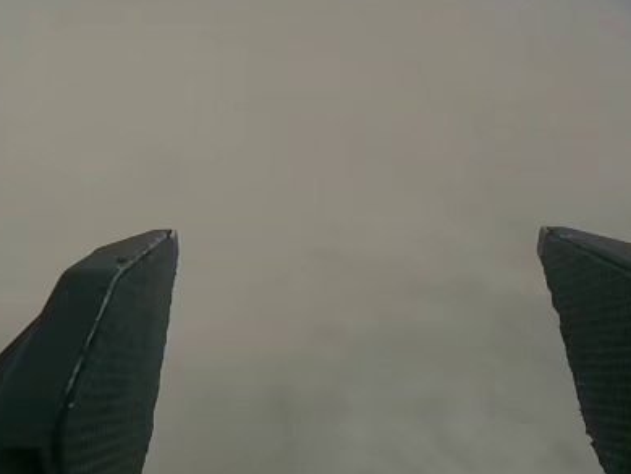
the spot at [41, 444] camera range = 0.06m
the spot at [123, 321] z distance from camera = 0.08m
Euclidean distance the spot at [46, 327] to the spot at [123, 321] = 0.01m
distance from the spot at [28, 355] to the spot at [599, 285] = 0.07m
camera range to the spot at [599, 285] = 0.09m
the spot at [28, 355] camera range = 0.07m
